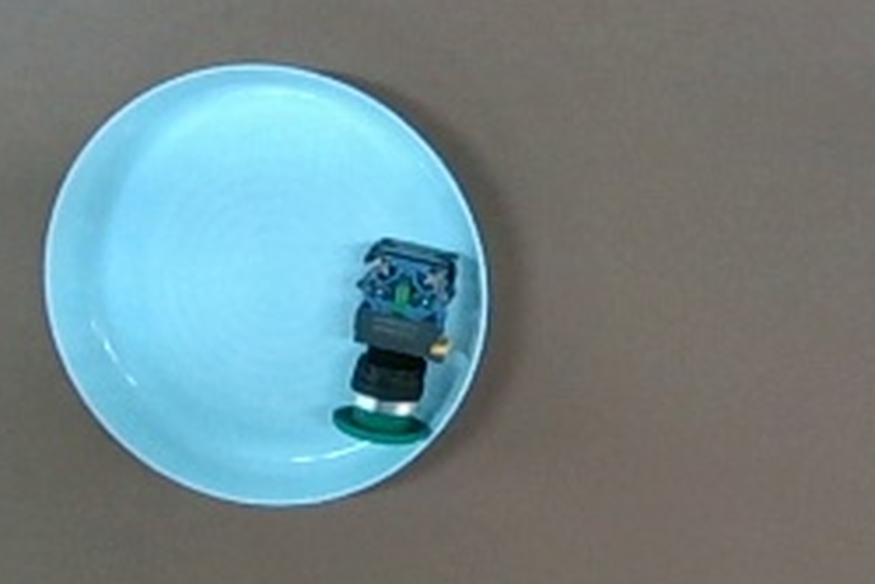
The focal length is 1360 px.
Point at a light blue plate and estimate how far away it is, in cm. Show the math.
Location: (218, 218)
Edge pixels: (47, 286), (484, 286)
Apparent span = 484 - 47 = 437 px
Actual span ≈ 18.2 cm
Distance from the camera = focal length × actual span / apparent span = 1360 × 18.2 / 437 = 56.6 cm
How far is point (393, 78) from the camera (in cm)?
55.4
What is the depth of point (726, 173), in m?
0.551
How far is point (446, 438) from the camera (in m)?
0.576
